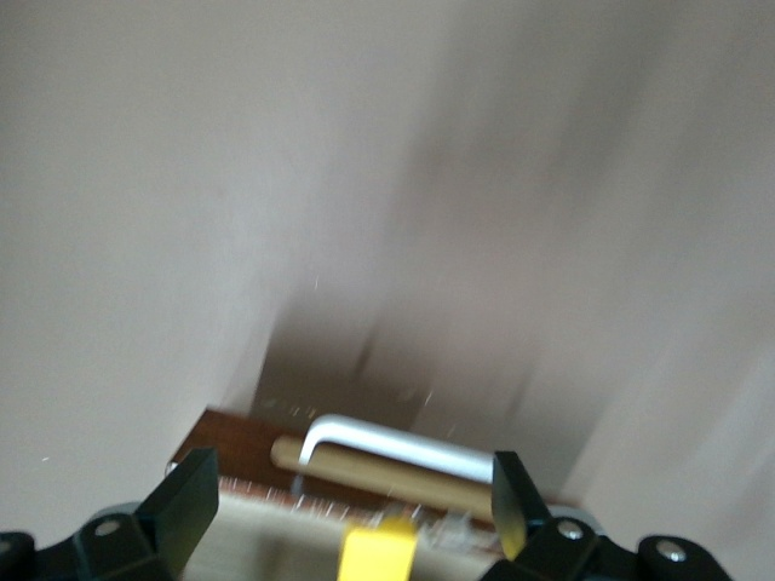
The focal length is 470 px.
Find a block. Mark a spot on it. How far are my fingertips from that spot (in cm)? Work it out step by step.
Where the fingertips would meet: at (359, 463), depth: about 16.4 cm
Block: at (378, 554), depth: about 32.8 cm
Ahead = object depth - fingertip depth = 32.8 - 16.4 = 16.4 cm
Right of the fingertips: about 0.2 cm
Down from the fingertips: about 12.6 cm
Total distance = sqrt(ahead^2 + right^2 + down^2) = sqrt(16.4^2 + 0.2^2 + 12.6^2) = 20.7 cm
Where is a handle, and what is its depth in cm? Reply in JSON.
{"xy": [400, 446], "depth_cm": 32.7}
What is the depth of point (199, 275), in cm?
44.7
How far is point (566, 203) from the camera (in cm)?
43.4
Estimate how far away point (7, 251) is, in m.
0.437
